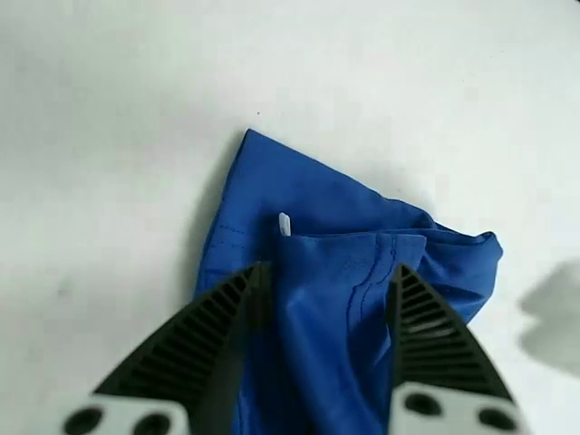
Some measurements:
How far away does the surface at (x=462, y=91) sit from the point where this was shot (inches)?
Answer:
9.2 in.
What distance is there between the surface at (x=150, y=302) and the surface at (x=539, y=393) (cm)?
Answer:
24.3 cm.
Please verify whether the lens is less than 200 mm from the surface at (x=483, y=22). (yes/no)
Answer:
No.
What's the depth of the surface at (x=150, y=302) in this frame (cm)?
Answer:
18.1 cm.
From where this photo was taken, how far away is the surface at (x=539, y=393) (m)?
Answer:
0.258 m.
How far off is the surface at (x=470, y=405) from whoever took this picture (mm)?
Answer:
75 mm.
